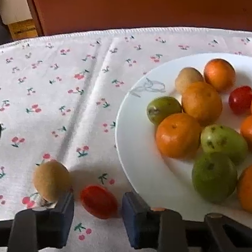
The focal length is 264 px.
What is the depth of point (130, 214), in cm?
10.8
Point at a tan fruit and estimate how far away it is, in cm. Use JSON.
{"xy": [51, 181], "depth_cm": 17.3}
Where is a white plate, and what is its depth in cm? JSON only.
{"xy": [135, 124], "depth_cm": 20.4}
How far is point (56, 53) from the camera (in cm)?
33.5
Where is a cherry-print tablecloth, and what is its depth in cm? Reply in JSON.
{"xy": [37, 95], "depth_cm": 28.0}
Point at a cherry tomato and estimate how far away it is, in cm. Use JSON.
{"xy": [240, 99], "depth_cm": 19.4}
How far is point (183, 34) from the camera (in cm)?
30.9
